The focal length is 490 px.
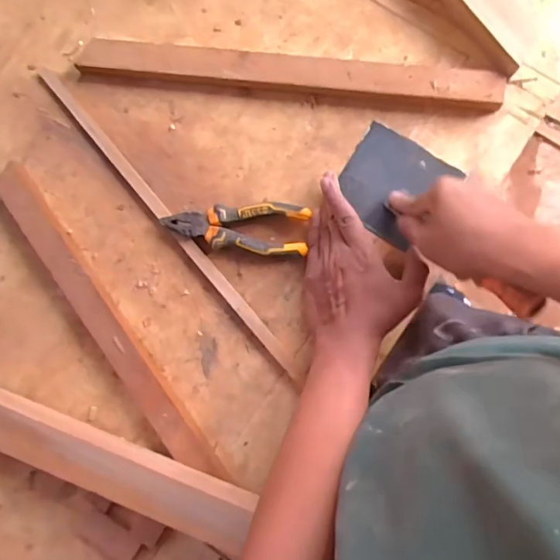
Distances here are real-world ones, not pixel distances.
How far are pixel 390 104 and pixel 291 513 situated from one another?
409mm

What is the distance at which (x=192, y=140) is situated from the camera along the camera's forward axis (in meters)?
0.543

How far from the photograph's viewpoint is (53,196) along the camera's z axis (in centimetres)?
55.7

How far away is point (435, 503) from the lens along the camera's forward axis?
0.249m

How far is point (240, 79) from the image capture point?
0.524 meters

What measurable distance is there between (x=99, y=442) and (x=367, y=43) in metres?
0.509

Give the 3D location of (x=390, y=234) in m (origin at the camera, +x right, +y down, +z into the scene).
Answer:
(0.117, -0.048, 0.519)

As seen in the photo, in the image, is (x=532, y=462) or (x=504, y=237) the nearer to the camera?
(x=532, y=462)

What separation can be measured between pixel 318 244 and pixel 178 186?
17.0 centimetres

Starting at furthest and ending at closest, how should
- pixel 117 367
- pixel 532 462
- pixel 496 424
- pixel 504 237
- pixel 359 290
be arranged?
1. pixel 117 367
2. pixel 359 290
3. pixel 504 237
4. pixel 496 424
5. pixel 532 462

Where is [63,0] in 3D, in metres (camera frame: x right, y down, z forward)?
(-0.252, -0.326, 0.572)

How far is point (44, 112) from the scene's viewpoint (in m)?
0.569

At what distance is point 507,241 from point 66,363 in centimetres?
46.0

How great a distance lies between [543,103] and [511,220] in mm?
204

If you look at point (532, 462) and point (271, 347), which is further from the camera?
point (271, 347)

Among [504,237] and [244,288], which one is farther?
[244,288]

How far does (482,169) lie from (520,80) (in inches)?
4.00

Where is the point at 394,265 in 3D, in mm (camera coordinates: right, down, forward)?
(120, -15, 516)

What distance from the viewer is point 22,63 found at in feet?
1.852

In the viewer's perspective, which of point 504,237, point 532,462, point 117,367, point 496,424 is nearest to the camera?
point 532,462

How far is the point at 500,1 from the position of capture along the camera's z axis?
48.3 centimetres

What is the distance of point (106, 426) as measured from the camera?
0.527m

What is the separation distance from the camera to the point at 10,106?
0.566 metres
